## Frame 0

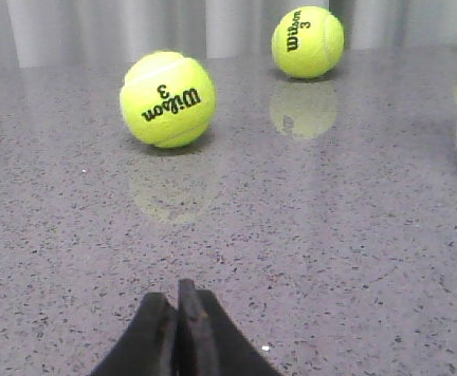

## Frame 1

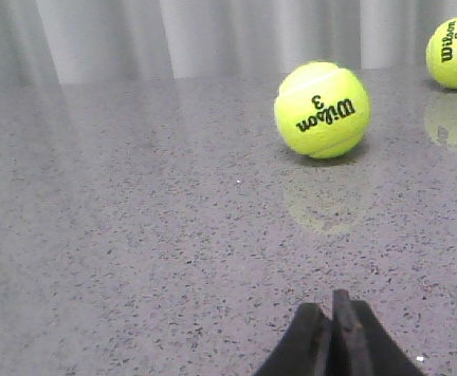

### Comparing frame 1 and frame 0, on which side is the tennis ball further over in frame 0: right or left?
Left.

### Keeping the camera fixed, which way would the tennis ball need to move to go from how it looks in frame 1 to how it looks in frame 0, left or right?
Left.

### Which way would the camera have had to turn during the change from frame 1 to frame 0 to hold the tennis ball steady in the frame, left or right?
Left.

